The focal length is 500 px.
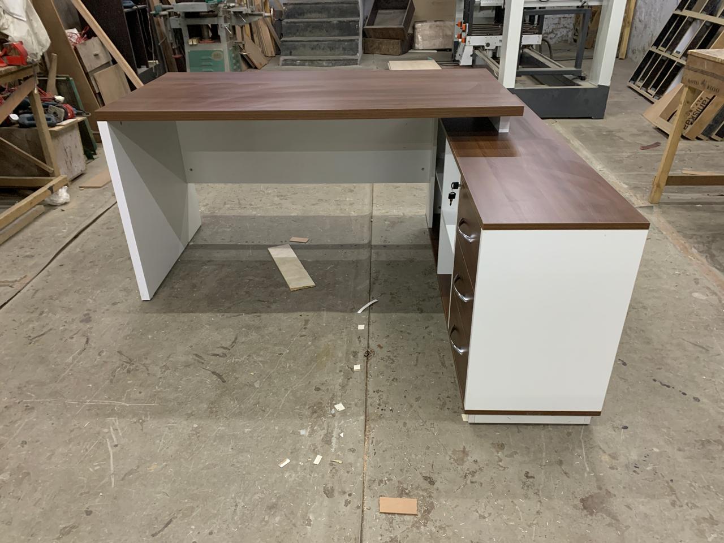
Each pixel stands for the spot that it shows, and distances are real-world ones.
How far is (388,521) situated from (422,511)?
98mm

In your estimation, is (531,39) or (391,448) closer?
(391,448)

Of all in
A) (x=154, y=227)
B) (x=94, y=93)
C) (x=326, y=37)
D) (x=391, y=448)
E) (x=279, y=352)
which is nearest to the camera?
(x=391, y=448)

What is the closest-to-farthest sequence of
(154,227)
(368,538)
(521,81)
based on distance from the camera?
(368,538), (154,227), (521,81)

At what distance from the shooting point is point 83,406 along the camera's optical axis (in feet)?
5.65

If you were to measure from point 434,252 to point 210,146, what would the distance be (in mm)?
1248

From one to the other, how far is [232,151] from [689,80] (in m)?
2.45

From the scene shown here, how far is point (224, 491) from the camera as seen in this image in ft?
4.69

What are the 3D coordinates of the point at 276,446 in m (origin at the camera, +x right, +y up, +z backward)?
(-0.26, -0.54, -1.57)

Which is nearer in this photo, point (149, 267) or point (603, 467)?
point (603, 467)

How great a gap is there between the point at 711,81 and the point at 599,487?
2183mm

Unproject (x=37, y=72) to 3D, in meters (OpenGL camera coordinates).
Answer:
(-1.92, 1.18, -2.98)

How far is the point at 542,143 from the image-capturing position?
1828 mm

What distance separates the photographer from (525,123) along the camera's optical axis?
2064 millimetres

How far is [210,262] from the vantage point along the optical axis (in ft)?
8.45

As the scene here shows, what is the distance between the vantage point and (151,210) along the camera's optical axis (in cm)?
229

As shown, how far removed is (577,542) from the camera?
129 centimetres

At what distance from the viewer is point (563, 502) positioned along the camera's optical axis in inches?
54.6

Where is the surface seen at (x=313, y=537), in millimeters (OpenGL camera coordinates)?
(-128, -693, -1314)

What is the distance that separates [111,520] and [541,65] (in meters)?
6.14

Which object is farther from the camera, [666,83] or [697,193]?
[666,83]

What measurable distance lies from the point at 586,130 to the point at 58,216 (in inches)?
158

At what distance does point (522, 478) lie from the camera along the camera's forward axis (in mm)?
1456
